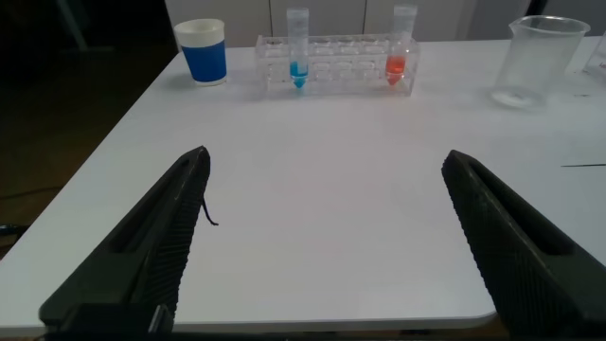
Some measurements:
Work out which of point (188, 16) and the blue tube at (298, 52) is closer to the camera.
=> The blue tube at (298, 52)
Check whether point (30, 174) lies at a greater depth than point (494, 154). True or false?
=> True
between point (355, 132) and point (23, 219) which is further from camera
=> Point (23, 219)
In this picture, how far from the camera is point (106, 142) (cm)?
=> Roughly 40.4 centimetres
